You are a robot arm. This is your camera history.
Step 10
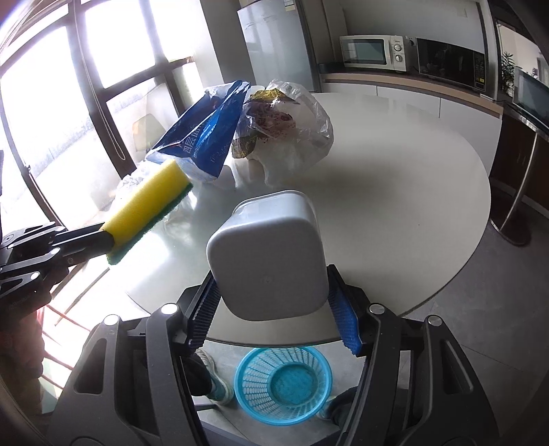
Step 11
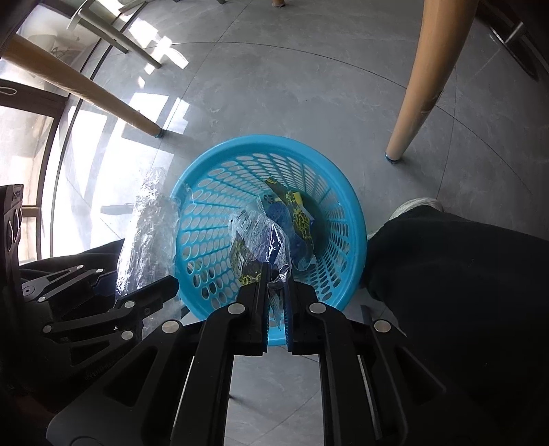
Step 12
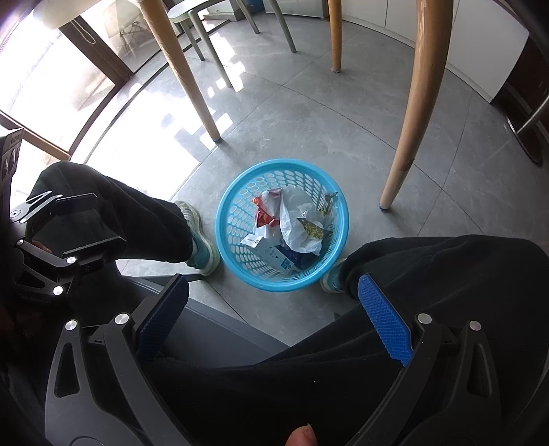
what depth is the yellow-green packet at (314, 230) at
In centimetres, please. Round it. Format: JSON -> {"value_cm": 46}
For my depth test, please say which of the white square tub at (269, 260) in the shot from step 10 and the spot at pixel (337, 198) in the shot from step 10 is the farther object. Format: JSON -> {"value": "spot at pixel (337, 198) in the shot from step 10"}
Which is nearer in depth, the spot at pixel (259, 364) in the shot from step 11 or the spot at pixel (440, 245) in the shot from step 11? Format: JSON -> {"value": "spot at pixel (440, 245) in the shot from step 11"}
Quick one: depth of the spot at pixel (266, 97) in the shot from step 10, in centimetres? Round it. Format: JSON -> {"value_cm": 24}
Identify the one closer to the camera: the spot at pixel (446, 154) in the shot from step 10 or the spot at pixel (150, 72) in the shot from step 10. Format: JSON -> {"value": "spot at pixel (446, 154) in the shot from step 10"}
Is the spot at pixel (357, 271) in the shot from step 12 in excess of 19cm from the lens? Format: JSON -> {"value": true}
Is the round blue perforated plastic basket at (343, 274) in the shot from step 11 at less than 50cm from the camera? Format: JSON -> {"value": true}
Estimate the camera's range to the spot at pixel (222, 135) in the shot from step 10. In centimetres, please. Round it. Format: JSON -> {"value_cm": 23}
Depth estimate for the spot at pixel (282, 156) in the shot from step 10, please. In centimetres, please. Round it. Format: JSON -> {"value_cm": 22}
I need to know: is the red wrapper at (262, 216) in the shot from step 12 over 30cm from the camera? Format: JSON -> {"value": true}
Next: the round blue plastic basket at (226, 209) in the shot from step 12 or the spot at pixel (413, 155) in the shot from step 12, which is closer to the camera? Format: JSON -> {"value": "spot at pixel (413, 155) in the shot from step 12"}
